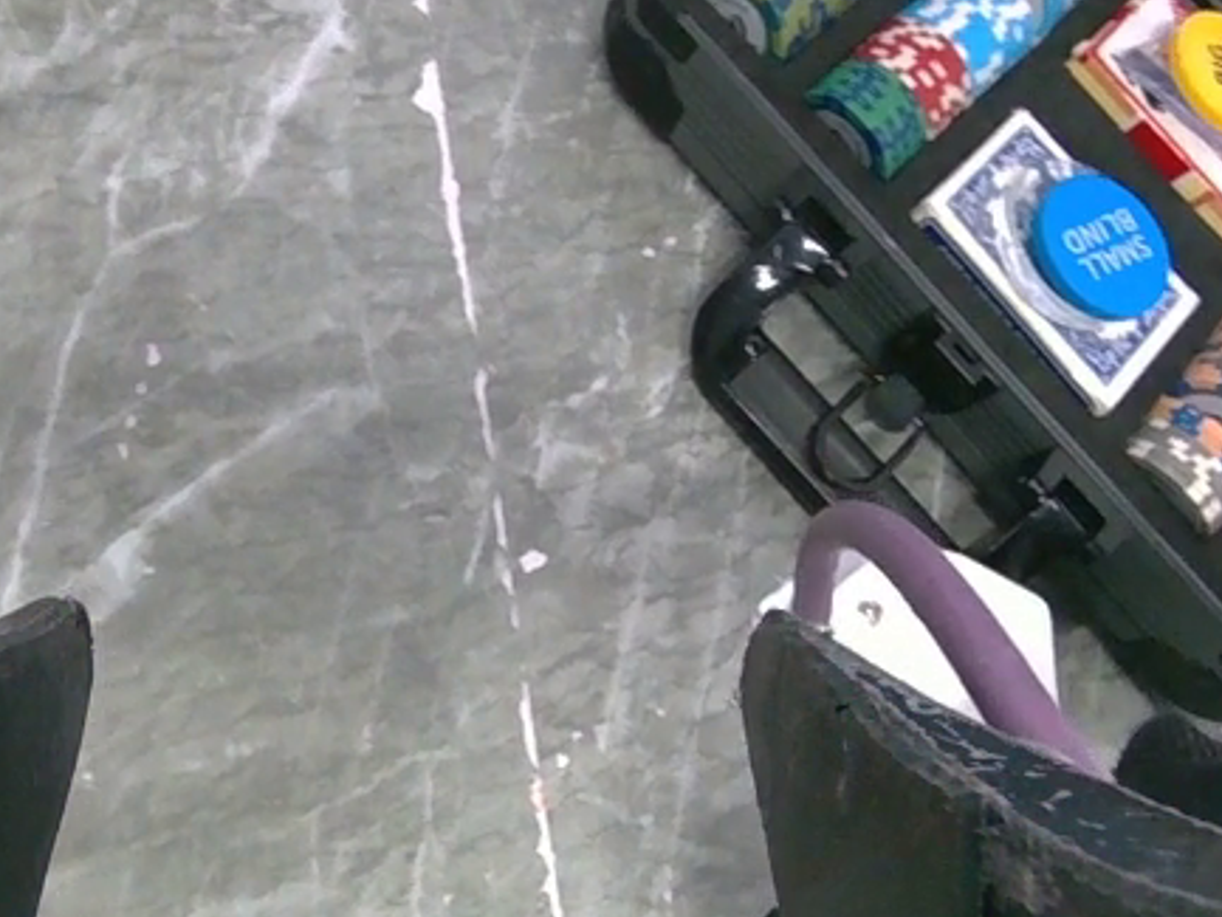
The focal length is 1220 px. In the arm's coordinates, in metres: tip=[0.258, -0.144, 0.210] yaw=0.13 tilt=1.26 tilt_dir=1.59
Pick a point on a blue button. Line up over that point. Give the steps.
Blue button: at (1099, 232)
Where the gripper would land: (188, 790)
Error right in the picture ≈ 0.259 m
Error up in the picture ≈ 0.175 m
Picture right, in the arm's axes = (cos(yaw), sin(yaw)) = (cos(0.13), sin(0.13)) = (0.992, 0.130)
Picture up, in the arm's axes = (-sin(yaw), cos(yaw)) = (-0.130, 0.992)
Move = error right × picture right + error up × picture up = 0.259 × (0.992, 0.130) + 0.175 × (-0.130, 0.992) = (0.234, 0.207) m
Target = tip + move = (0.258, -0.144) + (0.234, 0.207) = (0.492, 0.063) m
Distance to move = √(0.234² + 0.207²) = 0.312 m
Lined up to begin with (within 0.02 m)? 0.312 ≥ 0.02, so no
